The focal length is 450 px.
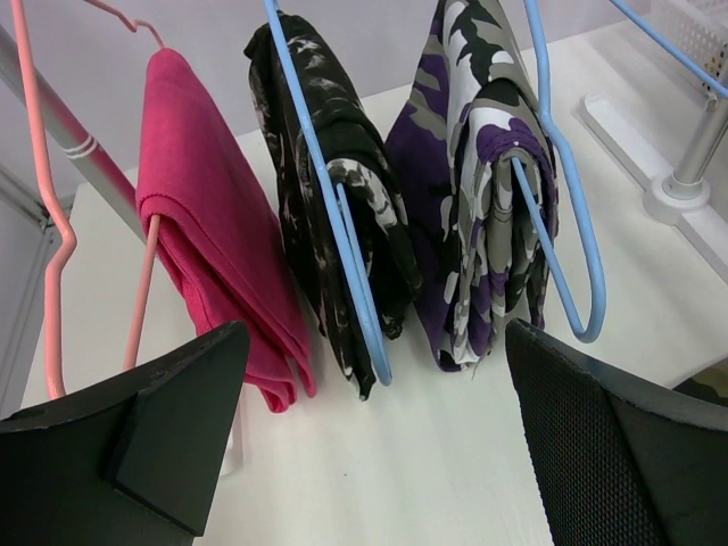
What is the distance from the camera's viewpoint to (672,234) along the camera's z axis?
0.468m

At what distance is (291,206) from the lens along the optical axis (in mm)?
449

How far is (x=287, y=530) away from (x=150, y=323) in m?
0.299

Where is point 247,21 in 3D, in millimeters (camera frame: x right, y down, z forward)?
(-162, -335, 583)

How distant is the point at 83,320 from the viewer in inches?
22.21

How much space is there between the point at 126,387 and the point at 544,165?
221 mm

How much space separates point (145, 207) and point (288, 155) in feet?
0.632

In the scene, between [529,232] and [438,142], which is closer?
[529,232]

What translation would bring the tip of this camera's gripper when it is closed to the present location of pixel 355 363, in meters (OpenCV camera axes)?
(-0.013, 0.053, 0.210)

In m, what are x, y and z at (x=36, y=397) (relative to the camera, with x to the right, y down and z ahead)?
(-0.389, 0.145, 0.513)

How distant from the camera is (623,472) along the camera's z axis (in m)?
0.077

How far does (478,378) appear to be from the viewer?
42.6 cm

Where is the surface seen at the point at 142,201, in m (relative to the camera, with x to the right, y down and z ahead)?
(-0.129, -0.041, 0.251)

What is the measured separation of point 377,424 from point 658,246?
1.135ft

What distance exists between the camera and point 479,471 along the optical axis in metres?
0.381

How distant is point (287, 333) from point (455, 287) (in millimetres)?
145

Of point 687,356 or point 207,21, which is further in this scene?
point 207,21

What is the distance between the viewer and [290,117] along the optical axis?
298 millimetres

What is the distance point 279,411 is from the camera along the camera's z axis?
407 mm

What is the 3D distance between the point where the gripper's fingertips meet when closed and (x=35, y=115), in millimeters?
152

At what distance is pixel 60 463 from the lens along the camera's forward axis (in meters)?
0.064

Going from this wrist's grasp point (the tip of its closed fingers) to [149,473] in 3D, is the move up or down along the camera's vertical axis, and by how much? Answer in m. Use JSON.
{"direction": "down", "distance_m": 0.021}

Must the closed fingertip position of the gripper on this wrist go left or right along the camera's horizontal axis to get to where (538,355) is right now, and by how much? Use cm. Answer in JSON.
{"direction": "right", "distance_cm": 4.4}

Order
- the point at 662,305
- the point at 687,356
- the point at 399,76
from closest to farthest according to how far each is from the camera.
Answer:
the point at 687,356 → the point at 662,305 → the point at 399,76

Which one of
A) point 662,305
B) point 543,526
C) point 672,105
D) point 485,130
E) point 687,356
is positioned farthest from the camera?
point 672,105

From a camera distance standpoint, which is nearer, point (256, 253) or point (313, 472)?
point (256, 253)

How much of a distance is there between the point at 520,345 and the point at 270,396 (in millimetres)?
303
